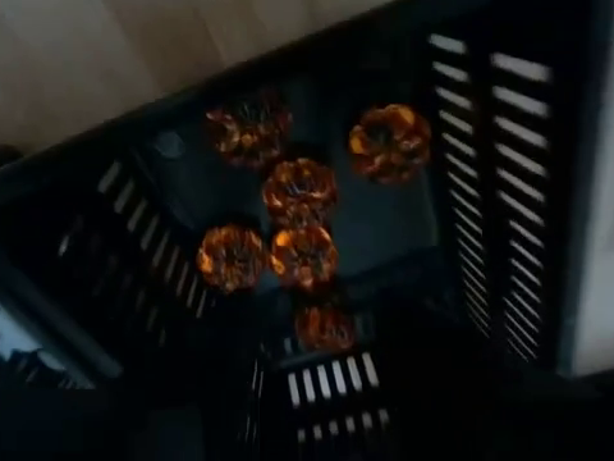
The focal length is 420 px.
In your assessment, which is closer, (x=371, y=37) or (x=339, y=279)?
(x=371, y=37)

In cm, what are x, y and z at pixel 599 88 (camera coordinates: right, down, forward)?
(4.7, -2.3, 7.0)

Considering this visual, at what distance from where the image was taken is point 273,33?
108 millimetres

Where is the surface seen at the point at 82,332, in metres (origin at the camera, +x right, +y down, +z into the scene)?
(-0.051, 0.023, 0.090)

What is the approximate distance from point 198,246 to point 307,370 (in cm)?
7.7

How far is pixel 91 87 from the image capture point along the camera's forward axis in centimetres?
10.9

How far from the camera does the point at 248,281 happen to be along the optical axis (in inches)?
5.66

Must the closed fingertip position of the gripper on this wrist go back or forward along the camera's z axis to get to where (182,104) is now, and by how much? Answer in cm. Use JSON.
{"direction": "back", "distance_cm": 4.4}

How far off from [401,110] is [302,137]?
1.15 inches

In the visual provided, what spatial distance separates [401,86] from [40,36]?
0.10m

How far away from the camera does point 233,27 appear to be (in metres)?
0.11

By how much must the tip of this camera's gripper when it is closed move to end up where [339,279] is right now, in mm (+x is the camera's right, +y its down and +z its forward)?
(11, 0, 53)

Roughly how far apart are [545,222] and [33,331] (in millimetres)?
116

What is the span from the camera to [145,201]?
12.3cm

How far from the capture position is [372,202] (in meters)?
0.14

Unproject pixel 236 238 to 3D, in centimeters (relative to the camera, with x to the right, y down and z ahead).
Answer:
(-2.4, 0.3, 13.9)

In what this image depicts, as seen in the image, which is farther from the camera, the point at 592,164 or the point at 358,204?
the point at 358,204

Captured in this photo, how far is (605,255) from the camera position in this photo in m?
0.18

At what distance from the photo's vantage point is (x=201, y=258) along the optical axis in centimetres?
14.0

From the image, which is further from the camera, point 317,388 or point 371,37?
point 317,388

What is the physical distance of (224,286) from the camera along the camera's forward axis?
0.14m

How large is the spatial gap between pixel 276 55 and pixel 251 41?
0.05 meters

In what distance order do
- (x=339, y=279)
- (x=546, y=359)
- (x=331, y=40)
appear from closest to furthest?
(x=331, y=40) → (x=546, y=359) → (x=339, y=279)

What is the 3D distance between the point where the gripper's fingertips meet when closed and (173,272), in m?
0.05

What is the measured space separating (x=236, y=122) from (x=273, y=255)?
4.8 centimetres

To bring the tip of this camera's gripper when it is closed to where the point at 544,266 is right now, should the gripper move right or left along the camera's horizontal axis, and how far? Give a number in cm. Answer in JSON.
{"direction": "right", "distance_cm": 5.6}

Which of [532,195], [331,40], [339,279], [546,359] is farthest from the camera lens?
[339,279]
